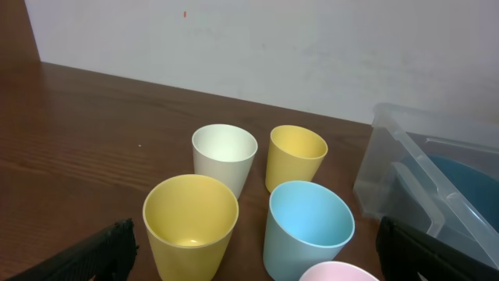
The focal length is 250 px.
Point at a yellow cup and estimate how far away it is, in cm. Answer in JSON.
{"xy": [299, 147], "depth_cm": 35.8}
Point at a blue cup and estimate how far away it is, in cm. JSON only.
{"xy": [310, 223], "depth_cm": 27.1}
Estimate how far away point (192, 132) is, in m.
0.455
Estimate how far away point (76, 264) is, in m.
0.064
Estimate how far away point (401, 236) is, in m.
0.072
